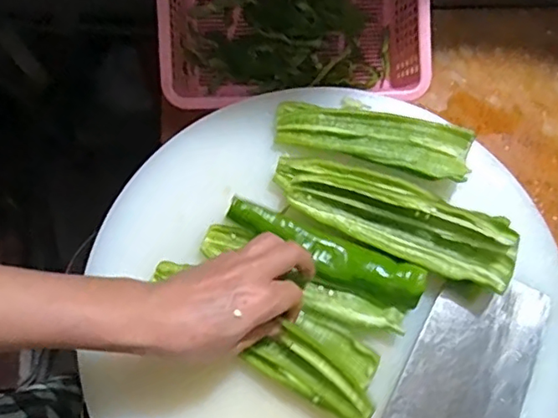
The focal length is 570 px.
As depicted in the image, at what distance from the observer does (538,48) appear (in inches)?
24.64

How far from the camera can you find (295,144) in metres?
0.485

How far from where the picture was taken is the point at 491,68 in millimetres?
620

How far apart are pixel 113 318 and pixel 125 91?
80.4 centimetres

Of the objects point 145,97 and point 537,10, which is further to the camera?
point 145,97

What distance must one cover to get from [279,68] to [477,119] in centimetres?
21.8

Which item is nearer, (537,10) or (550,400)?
(550,400)

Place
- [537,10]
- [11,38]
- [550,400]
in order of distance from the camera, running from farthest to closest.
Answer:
[11,38] → [537,10] → [550,400]

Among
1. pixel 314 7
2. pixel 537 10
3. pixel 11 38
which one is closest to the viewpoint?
pixel 314 7

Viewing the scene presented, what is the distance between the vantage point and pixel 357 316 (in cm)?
44.9

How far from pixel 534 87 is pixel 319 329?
0.371 meters

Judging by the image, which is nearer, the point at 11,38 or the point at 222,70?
the point at 222,70

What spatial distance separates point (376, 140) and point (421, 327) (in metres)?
0.159

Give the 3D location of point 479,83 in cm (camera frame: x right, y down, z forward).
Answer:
(21.6, -13.6, 61.4)

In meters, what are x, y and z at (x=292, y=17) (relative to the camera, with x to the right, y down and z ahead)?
(0.014, -0.195, 0.580)

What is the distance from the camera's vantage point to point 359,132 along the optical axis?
48.7cm

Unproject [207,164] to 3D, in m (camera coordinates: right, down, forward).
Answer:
(-0.062, -0.039, 0.497)

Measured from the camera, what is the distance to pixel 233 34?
0.594 m

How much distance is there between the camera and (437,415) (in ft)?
1.445

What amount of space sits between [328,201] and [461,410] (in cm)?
19.3

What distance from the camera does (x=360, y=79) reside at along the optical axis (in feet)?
1.970

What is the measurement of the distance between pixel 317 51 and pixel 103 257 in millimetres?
297

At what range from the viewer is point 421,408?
0.442m
